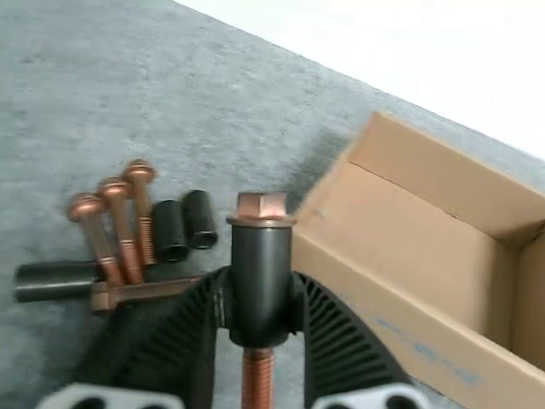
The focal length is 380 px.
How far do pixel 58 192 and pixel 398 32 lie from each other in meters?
0.321

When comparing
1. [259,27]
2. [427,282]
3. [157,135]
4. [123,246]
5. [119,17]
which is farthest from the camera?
[259,27]

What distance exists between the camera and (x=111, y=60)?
31.6 centimetres

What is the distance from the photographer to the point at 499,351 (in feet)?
0.529

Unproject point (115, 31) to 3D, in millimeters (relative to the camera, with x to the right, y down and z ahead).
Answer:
(-151, -156, 347)

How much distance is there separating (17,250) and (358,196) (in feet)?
0.688

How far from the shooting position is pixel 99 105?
0.277 metres

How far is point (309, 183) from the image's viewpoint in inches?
11.00

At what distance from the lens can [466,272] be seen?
256 millimetres

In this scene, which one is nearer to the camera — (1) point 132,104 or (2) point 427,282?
(2) point 427,282

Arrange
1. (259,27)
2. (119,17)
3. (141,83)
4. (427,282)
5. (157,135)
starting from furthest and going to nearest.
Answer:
(259,27), (119,17), (141,83), (157,135), (427,282)

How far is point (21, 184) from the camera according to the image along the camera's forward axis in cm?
21.7

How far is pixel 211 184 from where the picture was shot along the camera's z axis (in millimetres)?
254

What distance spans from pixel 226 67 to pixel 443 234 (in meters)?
0.238

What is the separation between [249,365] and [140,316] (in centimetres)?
8.8

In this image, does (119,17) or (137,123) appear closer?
(137,123)

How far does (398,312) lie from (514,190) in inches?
5.98

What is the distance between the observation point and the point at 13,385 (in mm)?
154

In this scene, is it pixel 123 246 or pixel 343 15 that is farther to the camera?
pixel 343 15

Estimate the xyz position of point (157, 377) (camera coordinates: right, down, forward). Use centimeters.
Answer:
(-2.6, 3.5, 7.9)

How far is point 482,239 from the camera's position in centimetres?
28.3

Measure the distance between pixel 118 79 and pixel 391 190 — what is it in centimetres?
22.9

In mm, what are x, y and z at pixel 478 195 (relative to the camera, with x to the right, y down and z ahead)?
(140, -7, 276)
